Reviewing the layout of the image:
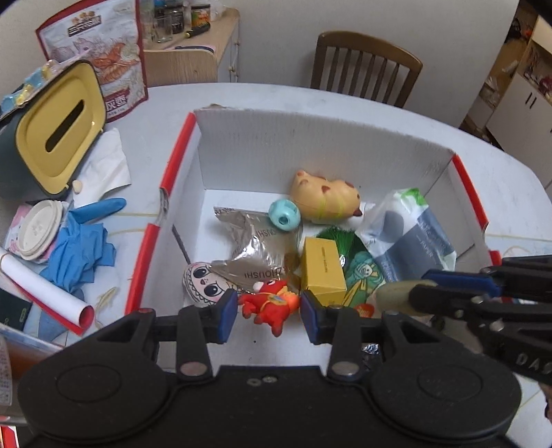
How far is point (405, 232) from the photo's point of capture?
0.626 ft

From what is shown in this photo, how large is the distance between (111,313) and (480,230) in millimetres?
347

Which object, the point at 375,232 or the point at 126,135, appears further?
the point at 126,135

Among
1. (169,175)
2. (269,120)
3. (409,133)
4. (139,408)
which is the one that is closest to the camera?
(139,408)

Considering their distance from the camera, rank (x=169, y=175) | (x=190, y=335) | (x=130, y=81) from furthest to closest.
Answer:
1. (x=130, y=81)
2. (x=169, y=175)
3. (x=190, y=335)

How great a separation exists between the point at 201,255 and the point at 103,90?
31.3cm

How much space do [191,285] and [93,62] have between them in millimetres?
354

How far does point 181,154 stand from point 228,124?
5.8 centimetres

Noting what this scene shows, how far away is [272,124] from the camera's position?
0.21 meters

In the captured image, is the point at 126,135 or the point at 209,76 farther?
the point at 209,76

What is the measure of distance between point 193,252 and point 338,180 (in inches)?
6.15

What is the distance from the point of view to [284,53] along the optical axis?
838mm

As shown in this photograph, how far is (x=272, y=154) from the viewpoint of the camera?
237 mm

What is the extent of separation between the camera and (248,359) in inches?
7.69

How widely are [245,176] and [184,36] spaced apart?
0.57m

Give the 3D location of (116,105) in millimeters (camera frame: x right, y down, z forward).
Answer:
(-252, -211, 318)

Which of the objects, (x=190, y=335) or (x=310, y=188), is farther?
(x=310, y=188)

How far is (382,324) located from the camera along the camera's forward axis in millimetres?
87

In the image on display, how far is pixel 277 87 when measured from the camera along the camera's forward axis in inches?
16.27

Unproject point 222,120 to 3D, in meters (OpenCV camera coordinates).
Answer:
(-0.044, -0.100, 0.204)

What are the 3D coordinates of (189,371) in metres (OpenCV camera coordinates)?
(-0.022, 0.035, 0.058)

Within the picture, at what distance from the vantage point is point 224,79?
0.52 m

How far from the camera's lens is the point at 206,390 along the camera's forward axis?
0.174ft
